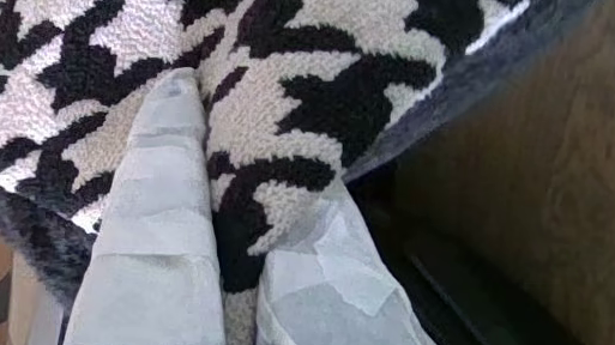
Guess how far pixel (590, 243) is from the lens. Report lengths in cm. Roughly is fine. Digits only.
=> 66
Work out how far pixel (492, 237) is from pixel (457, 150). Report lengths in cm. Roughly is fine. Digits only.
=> 8
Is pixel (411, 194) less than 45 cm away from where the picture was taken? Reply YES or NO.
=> NO
